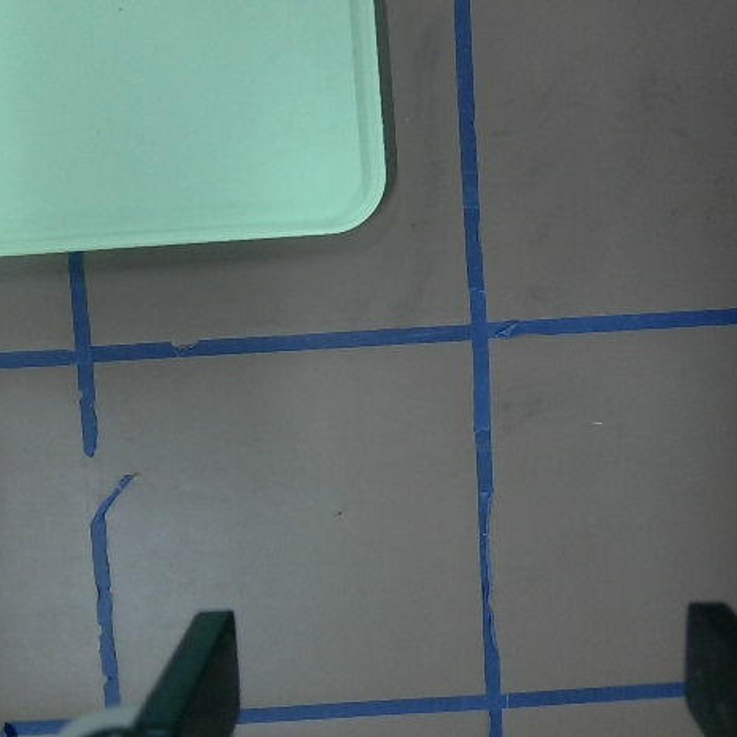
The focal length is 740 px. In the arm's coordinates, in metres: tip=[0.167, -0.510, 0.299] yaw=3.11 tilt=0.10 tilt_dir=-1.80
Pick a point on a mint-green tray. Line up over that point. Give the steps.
Mint-green tray: at (75, 110)
Where the gripper would land: (416, 447)
Offset right in the image ≈ -0.200 m
Offset up in the image ≈ 0.209 m
Image right, in the arm's axes = (cos(yaw), sin(yaw)) = (cos(3.11), sin(3.11)) = (-1.000, 0.032)
Image up, in the arm's axes = (-sin(yaw), cos(yaw)) = (-0.032, -1.000)
Move = offset right · image right + offset up · image up = -0.200 · (-1.000, 0.032) + 0.209 · (-0.032, -1.000) = (0.193, -0.215) m
New position = tip + move = (0.167, -0.510) + (0.193, -0.215) = (0.360, -0.725) m
Distance to move = √(0.193² + (-0.215)²) = 0.289 m
Lined up before the move (within 0.02 m)? 0.289 ≥ 0.02, so no
